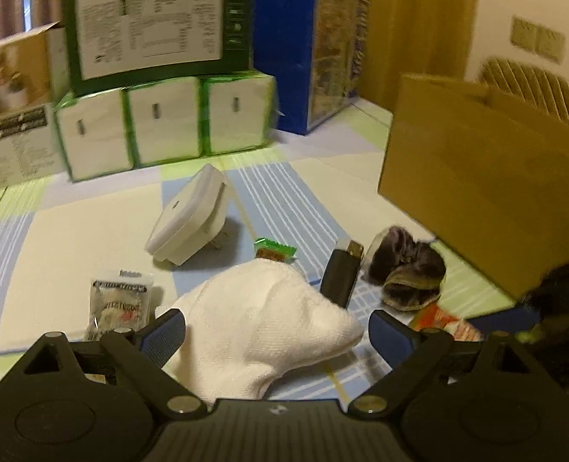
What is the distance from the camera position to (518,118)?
319 millimetres

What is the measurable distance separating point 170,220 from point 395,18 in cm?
70.9

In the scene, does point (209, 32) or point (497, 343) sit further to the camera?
point (209, 32)

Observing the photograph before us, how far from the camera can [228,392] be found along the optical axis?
0.13 metres

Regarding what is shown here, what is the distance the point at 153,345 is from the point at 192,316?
0.05 m

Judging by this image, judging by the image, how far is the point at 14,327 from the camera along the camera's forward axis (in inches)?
6.23

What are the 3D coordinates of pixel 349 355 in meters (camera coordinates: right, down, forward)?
(0.039, 0.075, 0.179)

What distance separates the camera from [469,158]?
8.57 inches

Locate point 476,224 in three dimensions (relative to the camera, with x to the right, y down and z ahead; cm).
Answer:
(16.0, -0.6, 23.1)

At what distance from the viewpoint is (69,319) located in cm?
17.5

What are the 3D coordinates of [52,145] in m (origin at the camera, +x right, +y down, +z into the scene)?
(-0.273, -0.102, 0.294)

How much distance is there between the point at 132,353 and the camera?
78 mm

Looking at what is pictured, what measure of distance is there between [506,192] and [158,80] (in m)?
0.34

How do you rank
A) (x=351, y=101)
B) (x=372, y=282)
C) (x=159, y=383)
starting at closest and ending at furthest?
(x=159, y=383) → (x=372, y=282) → (x=351, y=101)

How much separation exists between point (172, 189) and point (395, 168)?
22.0 cm

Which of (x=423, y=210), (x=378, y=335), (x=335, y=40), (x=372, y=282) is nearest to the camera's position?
(x=378, y=335)

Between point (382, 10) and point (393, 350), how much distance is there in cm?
72.7

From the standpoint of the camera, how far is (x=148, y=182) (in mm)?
312

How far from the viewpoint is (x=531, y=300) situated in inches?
5.71

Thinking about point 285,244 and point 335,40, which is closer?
point 285,244

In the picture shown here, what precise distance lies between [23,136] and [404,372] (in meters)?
0.41

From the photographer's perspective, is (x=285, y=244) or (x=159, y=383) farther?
(x=285, y=244)

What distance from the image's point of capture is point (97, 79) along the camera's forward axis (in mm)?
258
